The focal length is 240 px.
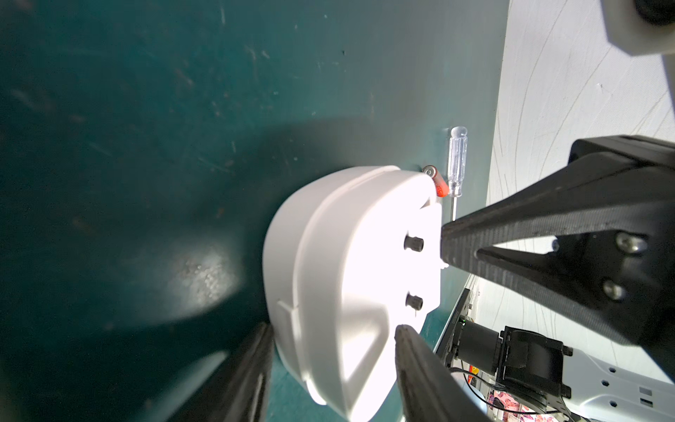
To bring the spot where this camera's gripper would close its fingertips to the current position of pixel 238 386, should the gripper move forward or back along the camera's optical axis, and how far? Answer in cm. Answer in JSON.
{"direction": "back", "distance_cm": 3.0}

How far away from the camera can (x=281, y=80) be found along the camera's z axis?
0.275 ft

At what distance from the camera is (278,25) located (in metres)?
0.08

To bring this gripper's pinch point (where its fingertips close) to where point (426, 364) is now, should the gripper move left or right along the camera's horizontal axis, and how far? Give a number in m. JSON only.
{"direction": "right", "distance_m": 0.028}

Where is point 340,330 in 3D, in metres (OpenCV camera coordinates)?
(0.002, 0.036, 0.072)

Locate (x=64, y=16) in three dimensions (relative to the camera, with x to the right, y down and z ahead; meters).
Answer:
(-0.052, -0.034, 0.045)

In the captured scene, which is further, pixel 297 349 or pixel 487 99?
pixel 487 99

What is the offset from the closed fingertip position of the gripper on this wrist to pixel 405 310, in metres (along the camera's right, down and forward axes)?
(0.033, -0.004, 0.016)

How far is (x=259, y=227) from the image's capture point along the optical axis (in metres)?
0.09

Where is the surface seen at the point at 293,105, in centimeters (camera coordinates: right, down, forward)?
(-1.6, -3.5, 8.9)

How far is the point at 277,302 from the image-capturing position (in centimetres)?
8.2

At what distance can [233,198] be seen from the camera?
2.99 inches

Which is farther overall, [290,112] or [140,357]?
[290,112]

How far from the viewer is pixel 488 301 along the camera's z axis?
2.220 feet

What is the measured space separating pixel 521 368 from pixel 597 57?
0.52 meters

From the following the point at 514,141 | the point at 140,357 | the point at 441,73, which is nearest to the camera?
the point at 140,357

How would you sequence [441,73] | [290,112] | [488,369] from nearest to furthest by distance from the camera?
[290,112], [441,73], [488,369]

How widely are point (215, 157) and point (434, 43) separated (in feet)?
0.64

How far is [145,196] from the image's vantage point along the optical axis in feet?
0.19

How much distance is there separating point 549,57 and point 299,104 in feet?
2.00

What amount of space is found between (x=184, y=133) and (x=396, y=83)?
0.13m

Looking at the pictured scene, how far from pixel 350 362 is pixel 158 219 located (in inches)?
2.74

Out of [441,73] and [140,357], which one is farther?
[441,73]

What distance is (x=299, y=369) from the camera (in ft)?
0.27

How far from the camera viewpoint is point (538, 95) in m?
0.48

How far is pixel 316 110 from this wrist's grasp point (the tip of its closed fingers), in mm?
88

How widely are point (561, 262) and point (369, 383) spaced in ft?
0.34
